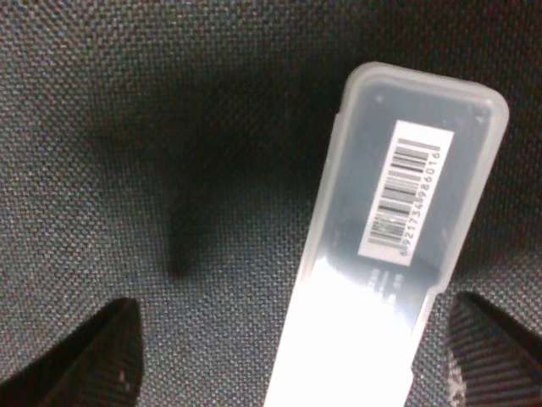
Q1. Of point column 341, row 176 and point column 205, row 254, which one is farther from the camera?
A. point column 341, row 176
B. point column 205, row 254
A1. B

Q2. Report the depth value at the bar located at column 406, row 213.
A. 12 cm
B. 6 cm
A2. A

Q3. What's the camera depth reading for point column 285, row 94?
A. 4 cm
B. 7 cm
C. 13 cm
D. 25 cm
A3. C

Q4. Which is closest to the camera between point column 264, row 266 and point column 421, row 104?
A. point column 421, row 104
B. point column 264, row 266
A4. A

